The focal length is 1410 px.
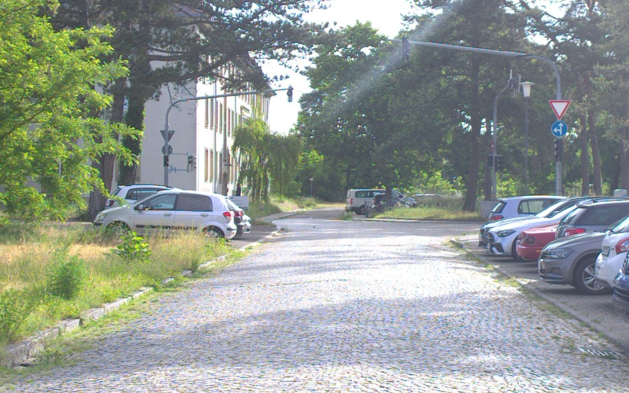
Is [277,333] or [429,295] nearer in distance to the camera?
[277,333]

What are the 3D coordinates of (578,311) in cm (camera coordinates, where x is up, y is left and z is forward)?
(-156, -361, 1931)

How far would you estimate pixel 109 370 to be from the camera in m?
12.3

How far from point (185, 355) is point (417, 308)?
5858 millimetres

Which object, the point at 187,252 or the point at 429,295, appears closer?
the point at 429,295

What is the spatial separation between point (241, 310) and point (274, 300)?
5.32ft

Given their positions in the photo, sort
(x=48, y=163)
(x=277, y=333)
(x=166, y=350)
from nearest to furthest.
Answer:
(x=166, y=350) → (x=277, y=333) → (x=48, y=163)

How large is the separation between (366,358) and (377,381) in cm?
161

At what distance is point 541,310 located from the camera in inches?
769

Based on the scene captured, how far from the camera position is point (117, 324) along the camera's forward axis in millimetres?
16960

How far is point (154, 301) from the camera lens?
66.3 ft

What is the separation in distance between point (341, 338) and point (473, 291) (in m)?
7.63

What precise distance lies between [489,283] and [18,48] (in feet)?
51.7

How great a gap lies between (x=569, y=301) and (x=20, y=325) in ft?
31.4

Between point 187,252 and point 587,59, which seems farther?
point 587,59

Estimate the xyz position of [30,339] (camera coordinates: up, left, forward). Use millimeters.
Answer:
(-1399, 2798, 13961)

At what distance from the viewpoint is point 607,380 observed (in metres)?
12.3

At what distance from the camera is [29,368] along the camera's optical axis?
1338cm

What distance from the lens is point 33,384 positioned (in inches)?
467

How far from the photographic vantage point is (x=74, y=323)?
15.8 metres

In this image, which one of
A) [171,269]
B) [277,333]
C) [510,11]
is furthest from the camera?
[510,11]

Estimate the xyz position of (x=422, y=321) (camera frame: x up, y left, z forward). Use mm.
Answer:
(-1460, -1271, 16621)

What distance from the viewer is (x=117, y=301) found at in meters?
18.6
